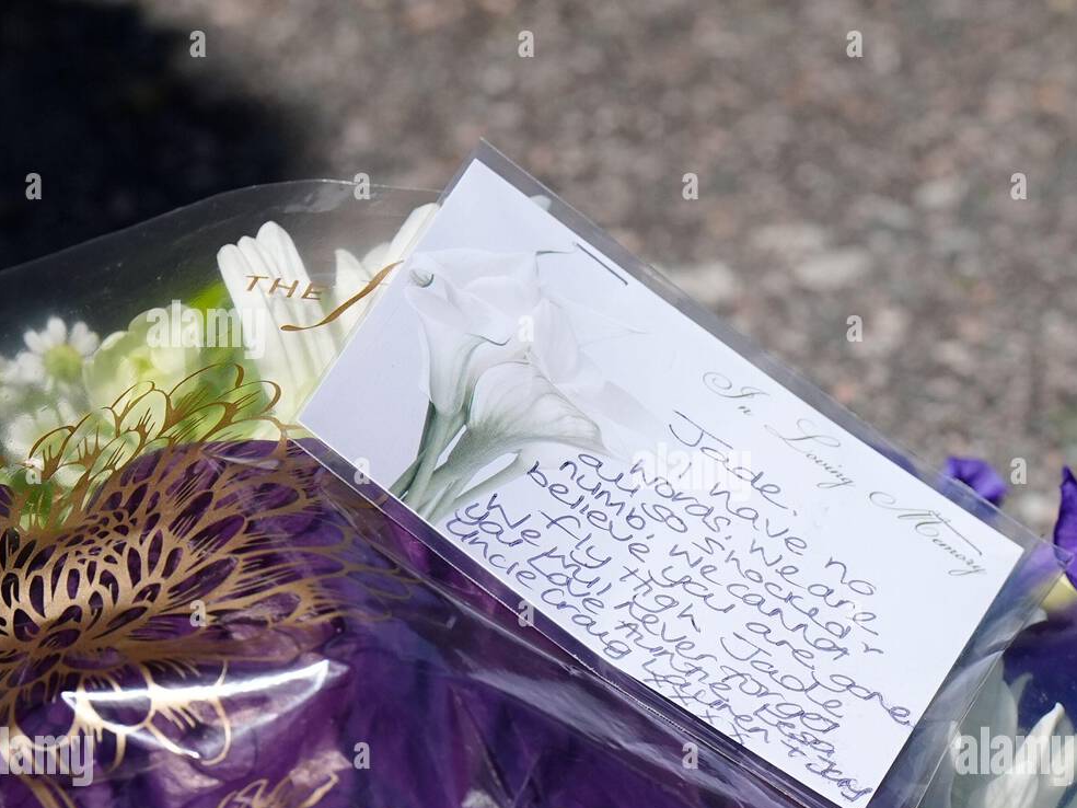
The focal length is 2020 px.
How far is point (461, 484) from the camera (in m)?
0.290
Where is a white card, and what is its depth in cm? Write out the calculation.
Location: (659, 492)
Opposite edges: (386, 292), (933, 696)
Span in the image = sqrt((933 - 386)^2 + (696 - 292)^2) = 680 px
Physical span: about 9.8 cm
Depth = focal length * physical span / span in the image = 2020 * 9.8 / 680 = 29.1 cm
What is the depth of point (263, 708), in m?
0.265
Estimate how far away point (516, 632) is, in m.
0.286
